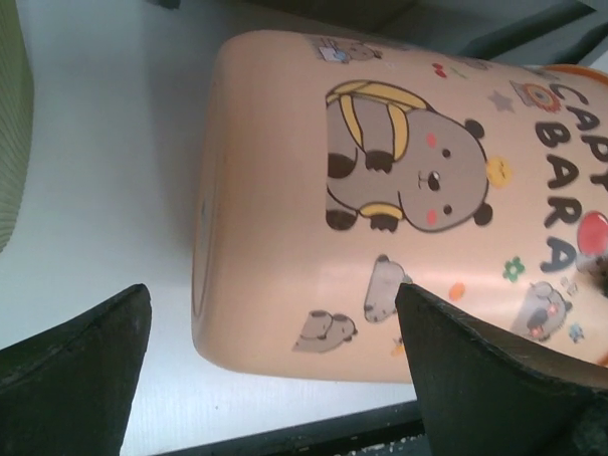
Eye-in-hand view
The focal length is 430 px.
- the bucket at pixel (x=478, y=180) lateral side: right
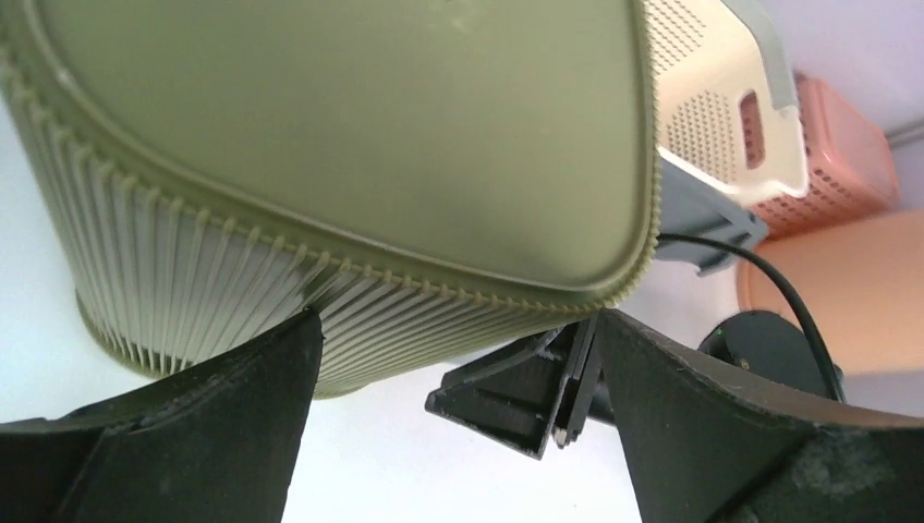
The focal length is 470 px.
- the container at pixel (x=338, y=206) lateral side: left
